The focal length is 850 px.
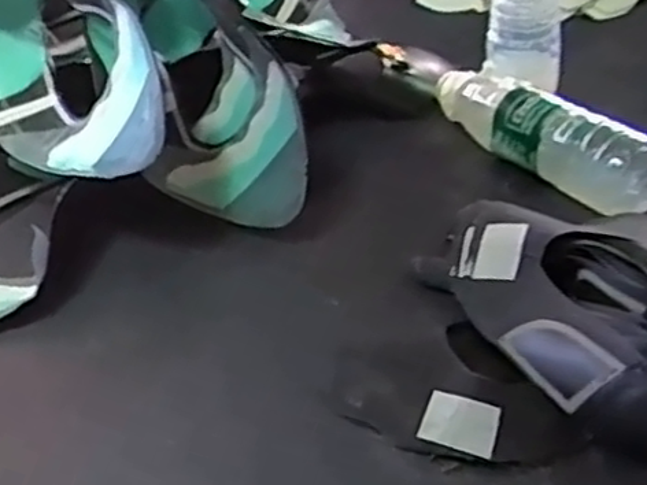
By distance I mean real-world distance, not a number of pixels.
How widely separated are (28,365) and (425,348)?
0.27 metres

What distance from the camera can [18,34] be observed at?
772 mm

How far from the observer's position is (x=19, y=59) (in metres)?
0.76

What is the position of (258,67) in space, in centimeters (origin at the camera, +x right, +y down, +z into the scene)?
(-5.1, -13.6, 65.7)

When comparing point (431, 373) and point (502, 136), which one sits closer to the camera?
point (431, 373)

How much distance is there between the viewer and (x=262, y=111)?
2.218ft

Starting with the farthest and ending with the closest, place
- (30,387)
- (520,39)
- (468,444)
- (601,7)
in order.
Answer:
(601,7) → (520,39) → (30,387) → (468,444)

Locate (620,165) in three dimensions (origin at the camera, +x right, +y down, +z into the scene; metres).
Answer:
(0.227, -0.059, 0.659)

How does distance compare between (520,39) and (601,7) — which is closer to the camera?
(520,39)

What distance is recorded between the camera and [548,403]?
0.52 meters

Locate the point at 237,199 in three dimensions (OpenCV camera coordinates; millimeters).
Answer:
(-69, -35, 685)

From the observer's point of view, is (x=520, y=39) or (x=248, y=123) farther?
(x=520, y=39)

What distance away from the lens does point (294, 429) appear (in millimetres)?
520

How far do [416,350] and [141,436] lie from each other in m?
0.18

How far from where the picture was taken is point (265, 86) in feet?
2.17

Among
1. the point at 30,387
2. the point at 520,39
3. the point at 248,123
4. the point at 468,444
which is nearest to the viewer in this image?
the point at 468,444

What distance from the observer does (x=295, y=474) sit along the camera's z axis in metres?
0.50

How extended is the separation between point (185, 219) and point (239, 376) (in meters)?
0.20

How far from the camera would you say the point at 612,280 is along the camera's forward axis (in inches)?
21.25

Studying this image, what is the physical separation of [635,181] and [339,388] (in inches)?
11.16

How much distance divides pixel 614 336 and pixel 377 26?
0.61m

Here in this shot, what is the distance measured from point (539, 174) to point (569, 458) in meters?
0.28

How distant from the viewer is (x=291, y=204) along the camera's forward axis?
0.66 metres
